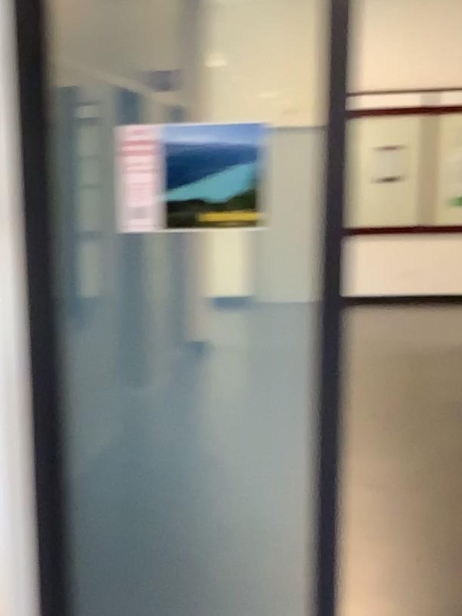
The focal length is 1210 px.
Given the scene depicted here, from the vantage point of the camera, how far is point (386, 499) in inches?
142

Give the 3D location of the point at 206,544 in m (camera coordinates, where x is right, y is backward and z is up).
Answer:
(-0.07, -3.72, -0.73)

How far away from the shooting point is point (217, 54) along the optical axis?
3501 millimetres

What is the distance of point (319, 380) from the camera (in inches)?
139

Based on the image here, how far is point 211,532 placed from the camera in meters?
3.71

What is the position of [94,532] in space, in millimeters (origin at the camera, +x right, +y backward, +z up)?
(-424, -3702, -698)

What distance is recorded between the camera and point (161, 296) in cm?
360

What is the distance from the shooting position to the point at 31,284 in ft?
11.7

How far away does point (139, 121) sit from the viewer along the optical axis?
355 centimetres

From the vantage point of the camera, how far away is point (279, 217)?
11.5 feet

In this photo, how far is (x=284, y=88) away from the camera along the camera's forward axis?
11.4 feet
